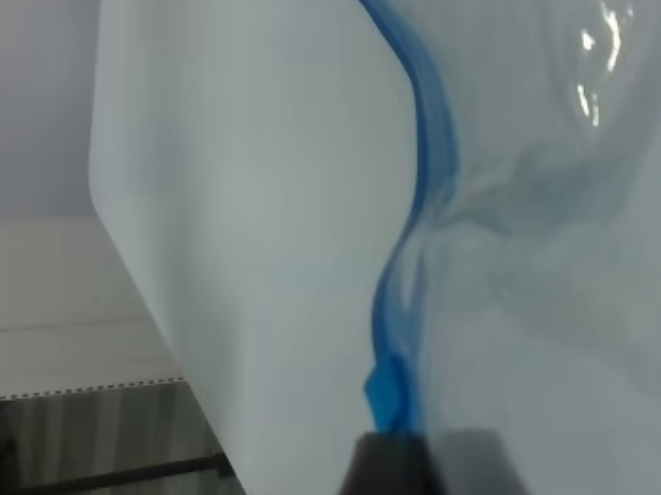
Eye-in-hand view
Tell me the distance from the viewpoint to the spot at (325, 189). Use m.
Estimated at 0.451 m.
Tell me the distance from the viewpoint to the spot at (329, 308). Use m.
Estimated at 0.458 m.
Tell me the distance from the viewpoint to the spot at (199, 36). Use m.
Estimated at 0.559 m.
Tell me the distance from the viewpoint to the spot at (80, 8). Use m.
Estimated at 0.741 m.
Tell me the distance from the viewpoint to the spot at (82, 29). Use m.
Estimated at 0.751 m.
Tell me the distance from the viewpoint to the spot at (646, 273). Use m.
Estimated at 0.279 m.
